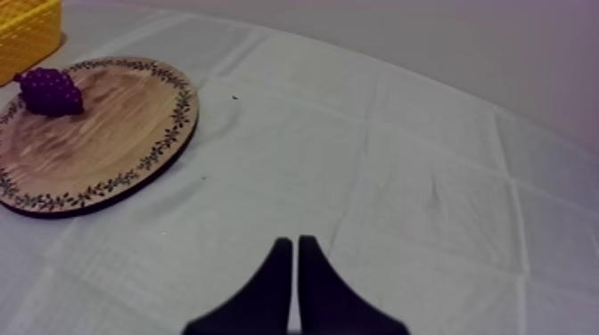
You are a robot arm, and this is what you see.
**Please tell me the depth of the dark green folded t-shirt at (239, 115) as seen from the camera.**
Not in this picture.

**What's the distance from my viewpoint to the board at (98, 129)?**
Approximately 0.330 metres.

